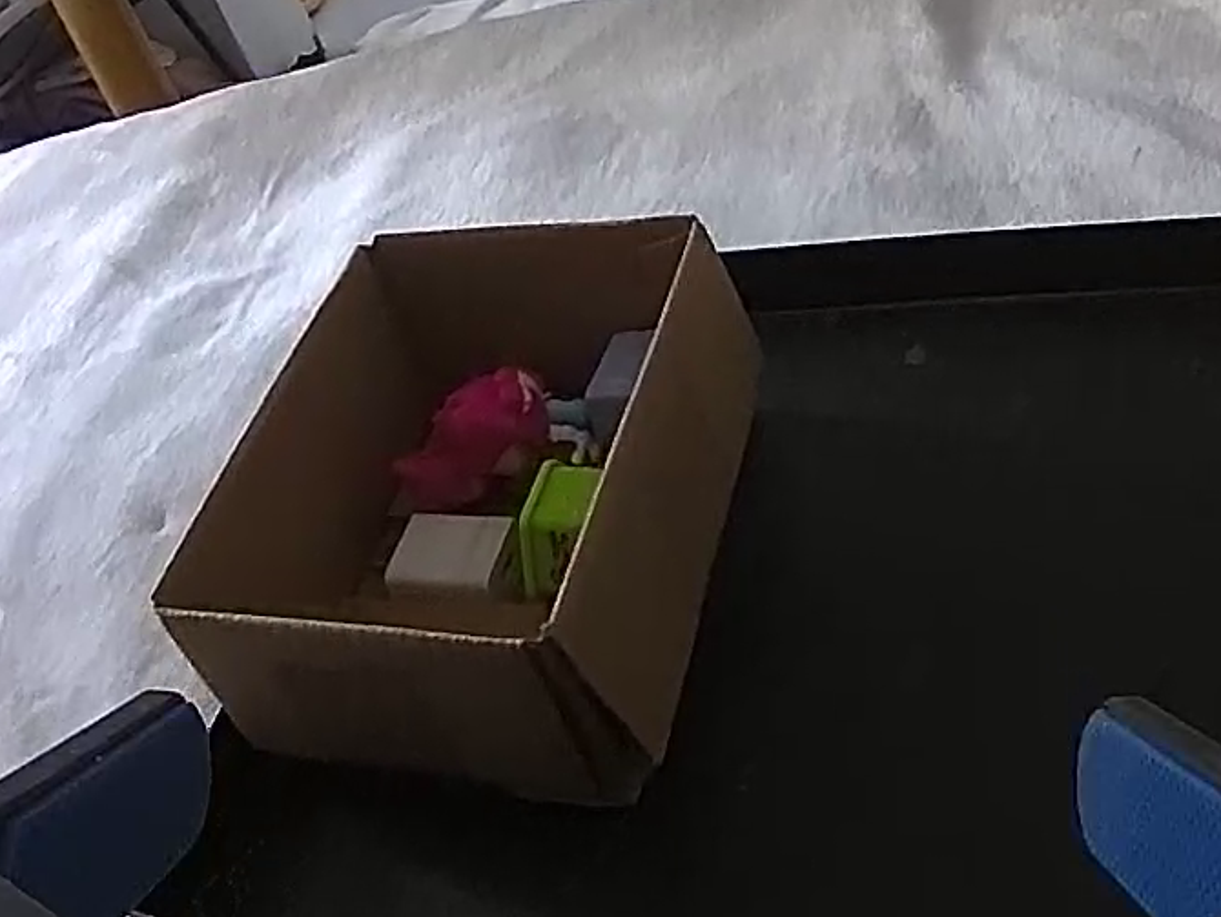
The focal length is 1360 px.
Sliding the white charger plug over to the small open cardboard box located at (458, 691) would move it in the image in this vertical direction: down.
The vertical direction in the picture that takes the black tray located at (1114, 454) to the small open cardboard box located at (458, 691) is down.
Carrying the black tray located at (1114, 454) to the white charger plug means a horizontal move to the left in the frame.
